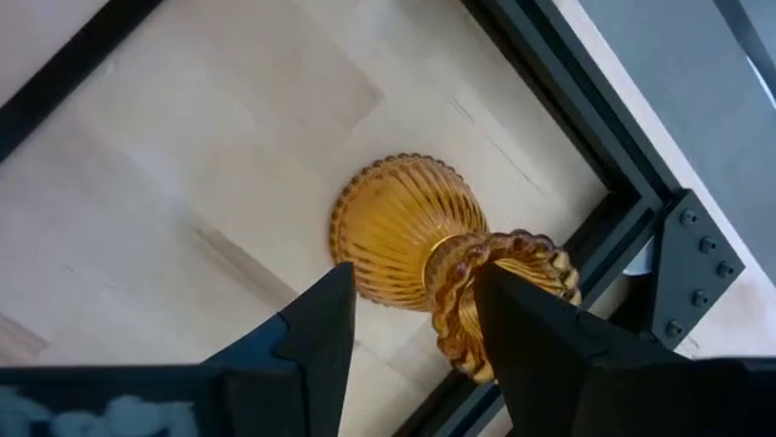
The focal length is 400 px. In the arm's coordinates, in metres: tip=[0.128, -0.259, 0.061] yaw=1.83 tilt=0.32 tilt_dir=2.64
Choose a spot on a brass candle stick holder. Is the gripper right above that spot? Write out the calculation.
Brass candle stick holder: pixel (410, 234)
Spot straight below the gripper: (388, 250)
Offset right in the image ≈ 0.008 m
Offset up in the image ≈ 0.006 m
Image right, in the arm's axes = (cos(yaw), sin(yaw)) = (cos(1.83), sin(1.83)) = (-0.256, 0.967)
Image up, in the arm's axes = (-sin(yaw), cos(yaw)) = (-0.967, -0.256)
Move = offset right × image right + offset up × image up = 0.008 × (-0.256, 0.967) + 0.006 × (-0.967, -0.256) = (-0.008, 0.006) m
Target = tip + move = (0.128, -0.259) + (-0.008, 0.006) = (0.120, -0.253) m
Length of the move = √((-0.008)² + 0.006²) = 0.010 m
Lined up (within 0.02 m)? 0.010 < 0.02, so yes
